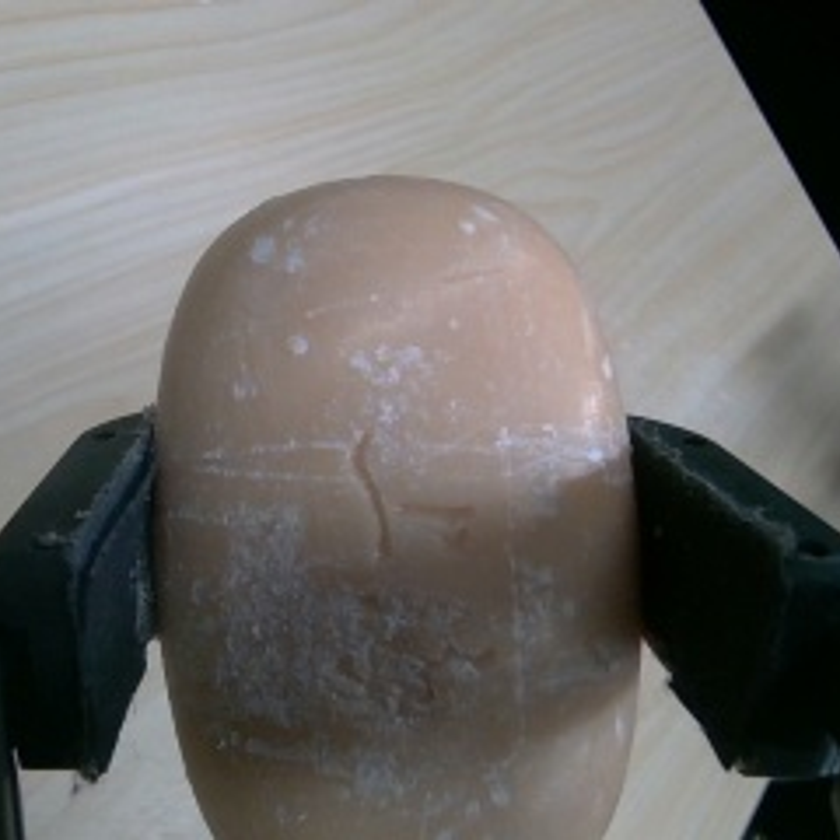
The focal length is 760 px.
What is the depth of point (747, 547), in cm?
7.2
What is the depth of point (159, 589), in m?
0.087
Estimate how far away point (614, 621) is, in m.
0.082
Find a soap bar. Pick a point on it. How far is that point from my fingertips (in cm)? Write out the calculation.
Where the fingertips would meet: at (387, 470), depth ~ 11.4 cm
Soap bar: at (397, 509), depth ~ 7.8 cm
Ahead = object depth - fingertip depth = 7.8 - 11.4 = -3.6 cm
Right of the fingertips ~ -0.2 cm
Down from the fingertips ~ 0.2 cm
Total distance = sqrt(ahead**2 + right**2 + down**2) = sqrt((-3.6)**2 + (-0.2)**2 + 0.2**2) = 3.6 cm
